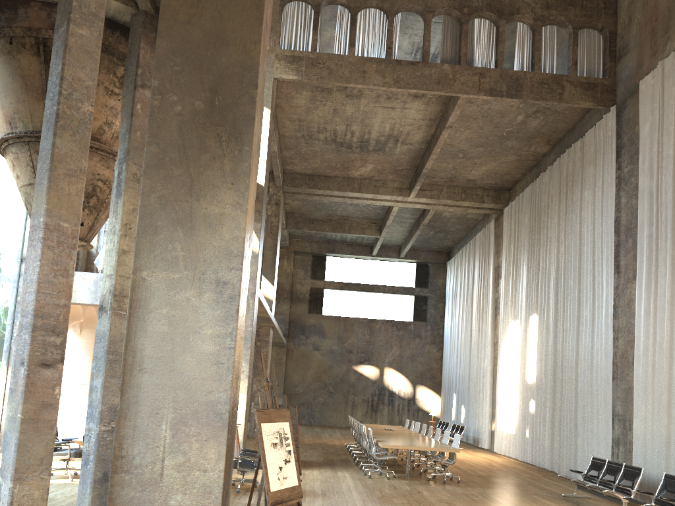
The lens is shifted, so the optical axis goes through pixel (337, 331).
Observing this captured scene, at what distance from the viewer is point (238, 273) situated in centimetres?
582

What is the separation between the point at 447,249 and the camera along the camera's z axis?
96.9 feet

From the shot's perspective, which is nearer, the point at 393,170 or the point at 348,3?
the point at 348,3

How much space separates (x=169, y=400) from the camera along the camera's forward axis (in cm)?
567

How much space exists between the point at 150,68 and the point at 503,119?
1108cm

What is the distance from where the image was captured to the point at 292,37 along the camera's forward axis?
13.7m

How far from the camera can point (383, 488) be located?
36.0 ft

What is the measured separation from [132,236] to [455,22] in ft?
35.3

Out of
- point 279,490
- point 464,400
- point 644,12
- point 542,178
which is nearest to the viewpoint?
point 279,490

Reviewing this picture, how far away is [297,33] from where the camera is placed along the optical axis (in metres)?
13.7

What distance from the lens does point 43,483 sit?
4.98 meters

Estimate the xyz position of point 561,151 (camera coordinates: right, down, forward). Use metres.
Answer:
(6.37, -5.13, 16.49)

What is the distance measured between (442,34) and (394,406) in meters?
18.9

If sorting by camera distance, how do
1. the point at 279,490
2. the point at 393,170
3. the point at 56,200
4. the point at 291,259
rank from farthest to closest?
the point at 291,259 > the point at 393,170 > the point at 279,490 > the point at 56,200

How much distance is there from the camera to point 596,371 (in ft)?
43.1

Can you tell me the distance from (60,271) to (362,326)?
81.5 ft

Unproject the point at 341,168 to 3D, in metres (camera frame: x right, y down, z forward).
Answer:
(0.12, -5.57, 19.87)

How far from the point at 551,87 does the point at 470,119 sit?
264cm

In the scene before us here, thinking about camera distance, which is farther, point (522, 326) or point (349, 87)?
point (522, 326)

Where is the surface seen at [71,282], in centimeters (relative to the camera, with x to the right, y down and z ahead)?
(-238, -44, 518)

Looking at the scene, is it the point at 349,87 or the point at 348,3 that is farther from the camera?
the point at 349,87

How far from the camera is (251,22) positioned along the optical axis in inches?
240

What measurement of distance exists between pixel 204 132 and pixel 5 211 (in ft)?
181
